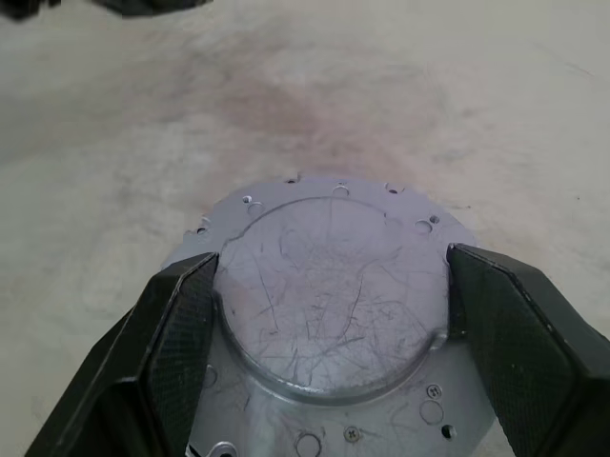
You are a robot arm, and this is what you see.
what's the gap in depth from point [579, 258] to point [399, 151]
43 mm
Point [222, 26] or the grey lid at [328, 313], which one's closer?
the grey lid at [328, 313]
Which one is more in the foreground, point [437, 170] or point [261, 267]?
point [261, 267]
Find the distance between point [496, 398] and the camera.
76 mm
What's the 3D distance the grey lid at [328, 313] to point [399, 151]?
112 mm
Under 40 mm from the camera, point [186, 284]? (Y/N)
N
How far off is point [579, 258] from point [437, 170]?
64 mm
Estimate the distance that separates point [186, 284] and point [496, 398].
68 mm
